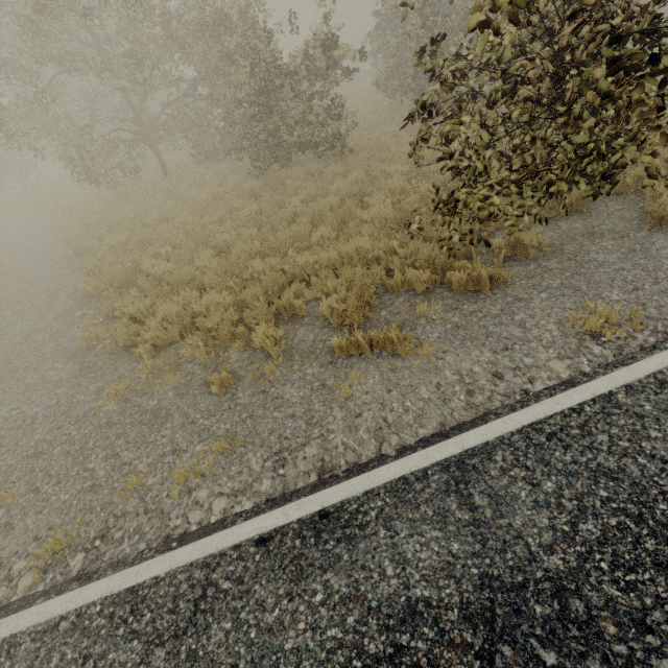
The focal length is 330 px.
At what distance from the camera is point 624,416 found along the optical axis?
119 inches

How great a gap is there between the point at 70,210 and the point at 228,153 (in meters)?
9.91

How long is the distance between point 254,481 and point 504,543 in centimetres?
237

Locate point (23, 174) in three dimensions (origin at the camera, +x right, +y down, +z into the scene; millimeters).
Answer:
(-21688, -11117, 23328)

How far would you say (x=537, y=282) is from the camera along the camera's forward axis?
4.91m

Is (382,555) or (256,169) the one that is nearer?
(382,555)

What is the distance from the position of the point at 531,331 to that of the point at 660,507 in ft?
7.31

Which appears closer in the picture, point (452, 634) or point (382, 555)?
point (452, 634)

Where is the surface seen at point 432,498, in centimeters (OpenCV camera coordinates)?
(85, 141, 287)

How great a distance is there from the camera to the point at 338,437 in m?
3.72

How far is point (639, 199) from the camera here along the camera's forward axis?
5.94 meters

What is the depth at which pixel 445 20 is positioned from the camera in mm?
10328

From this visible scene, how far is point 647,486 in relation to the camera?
2557 mm

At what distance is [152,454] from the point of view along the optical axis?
13.6 feet

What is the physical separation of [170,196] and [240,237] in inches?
242

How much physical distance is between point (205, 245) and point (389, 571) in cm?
826

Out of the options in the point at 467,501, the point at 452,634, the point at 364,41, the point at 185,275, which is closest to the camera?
the point at 452,634

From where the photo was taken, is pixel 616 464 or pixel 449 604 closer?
pixel 449 604

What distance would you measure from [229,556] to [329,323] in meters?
3.32

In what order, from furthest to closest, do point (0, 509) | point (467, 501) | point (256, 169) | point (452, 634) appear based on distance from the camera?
point (256, 169)
point (0, 509)
point (467, 501)
point (452, 634)

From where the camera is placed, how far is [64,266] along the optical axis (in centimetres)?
1112

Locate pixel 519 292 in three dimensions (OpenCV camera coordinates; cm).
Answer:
(268, -60, 483)

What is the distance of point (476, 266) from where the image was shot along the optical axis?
211 inches
